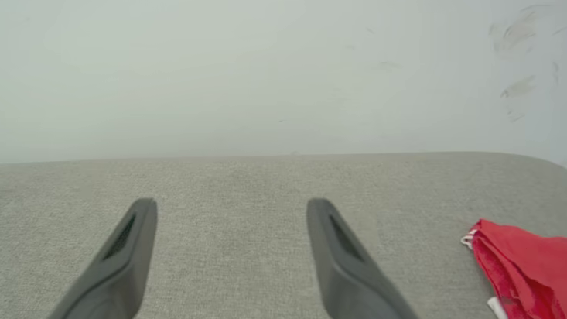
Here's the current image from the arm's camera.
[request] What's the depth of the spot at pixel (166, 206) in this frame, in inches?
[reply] 15.3in.
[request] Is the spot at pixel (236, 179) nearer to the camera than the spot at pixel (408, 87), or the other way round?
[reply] The spot at pixel (236, 179).
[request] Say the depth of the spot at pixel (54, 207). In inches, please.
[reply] 15.4in.
